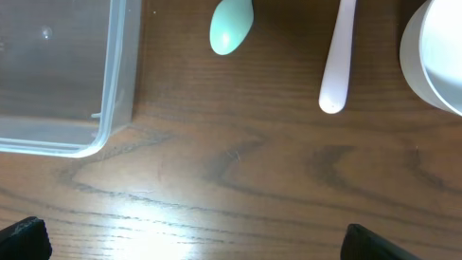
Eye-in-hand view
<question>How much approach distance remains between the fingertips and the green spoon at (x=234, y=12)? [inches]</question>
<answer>8.0in</answer>
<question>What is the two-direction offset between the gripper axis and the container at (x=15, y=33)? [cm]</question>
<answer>left 16.2cm; up 3.8cm</answer>
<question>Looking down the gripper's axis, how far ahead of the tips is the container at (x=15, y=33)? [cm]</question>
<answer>22.0cm</answer>
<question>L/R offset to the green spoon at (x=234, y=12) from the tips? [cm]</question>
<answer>right 3.5cm</answer>
